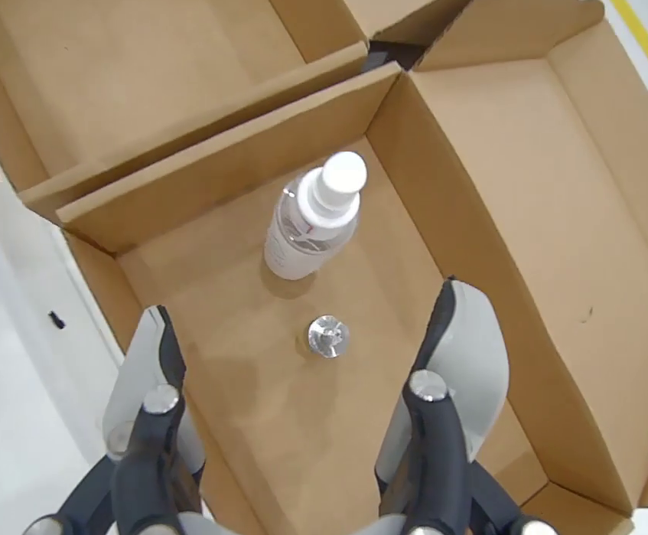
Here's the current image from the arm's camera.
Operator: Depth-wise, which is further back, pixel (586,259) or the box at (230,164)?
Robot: pixel (586,259)
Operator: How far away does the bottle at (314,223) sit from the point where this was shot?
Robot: 15.1 centimeters
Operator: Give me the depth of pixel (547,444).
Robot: 26.1 centimeters
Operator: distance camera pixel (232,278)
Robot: 25.1 centimeters
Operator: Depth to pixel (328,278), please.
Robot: 26.4 centimeters
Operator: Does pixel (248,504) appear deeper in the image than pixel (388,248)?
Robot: no
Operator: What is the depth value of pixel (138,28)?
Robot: 26.6 centimeters
